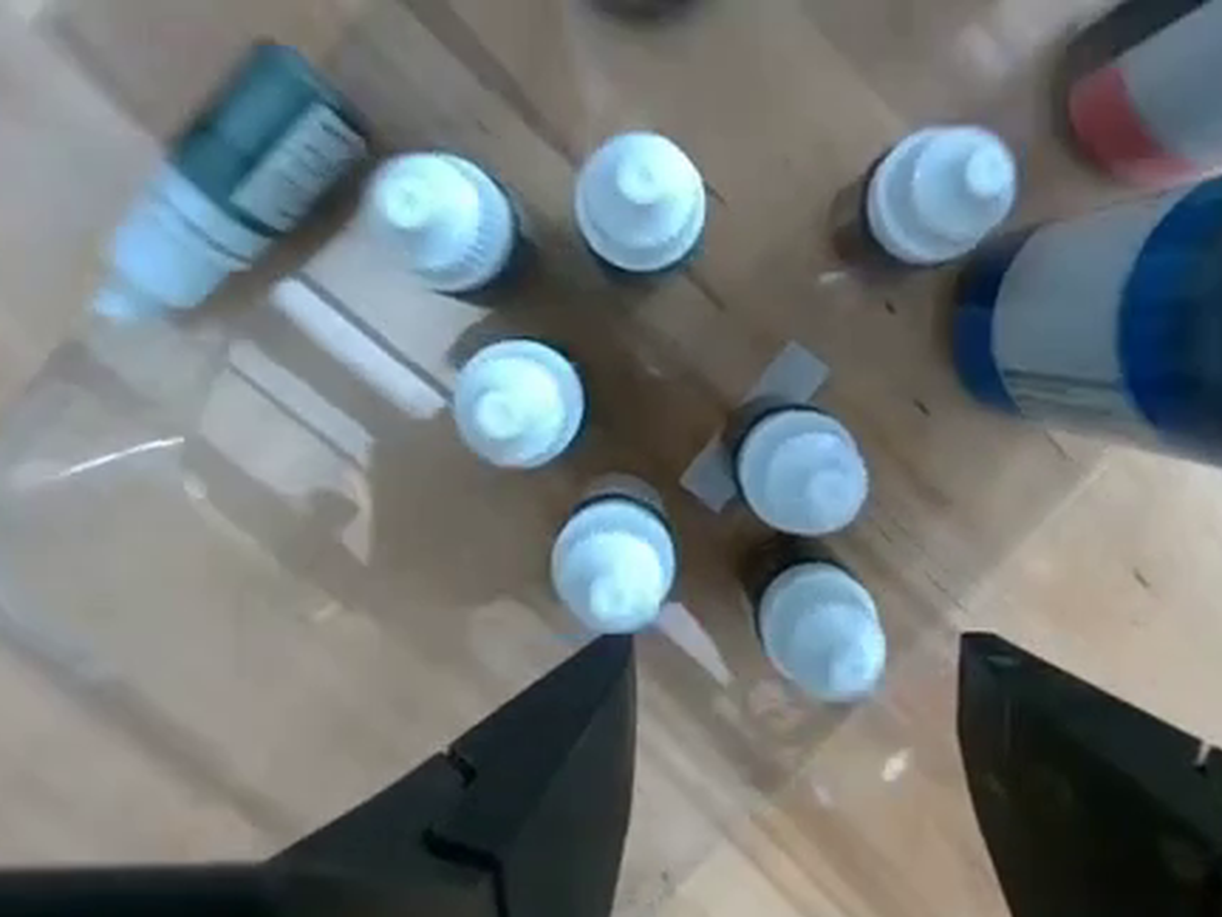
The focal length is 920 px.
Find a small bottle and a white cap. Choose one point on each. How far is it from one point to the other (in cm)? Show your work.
Small bottle: pixel (612, 547), depth ≈ 12.8 cm
White cap: pixel (637, 199), depth ≈ 11.5 cm
Gap in the image plane ≈ 4.5 cm
Depth gap = 12.8 - 11.5 = 1.3 cm
Distance = √(gap in the image plane² + depth gap²) = √(4.5² + 1.3²) = 4.7 cm
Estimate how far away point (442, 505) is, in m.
0.17
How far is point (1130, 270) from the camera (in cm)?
10.7
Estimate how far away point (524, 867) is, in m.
0.06
